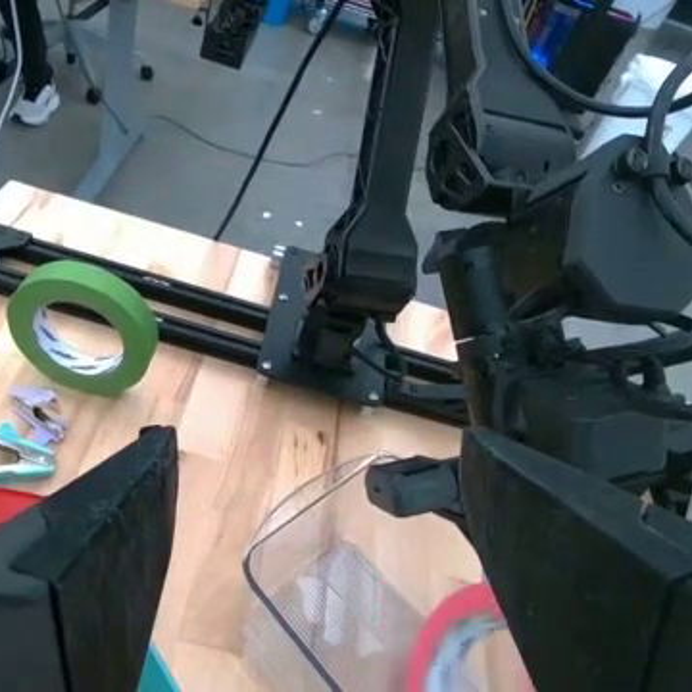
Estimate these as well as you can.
A card covers exactly one half of the image, left or right. Which half must it be if the green tape roll is hidden? Return JSON. -> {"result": "left"}
Would the green tape roll be in the half of this photo touching the neighbouring image if the neighbour went on the right? Return JSON. -> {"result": "no"}
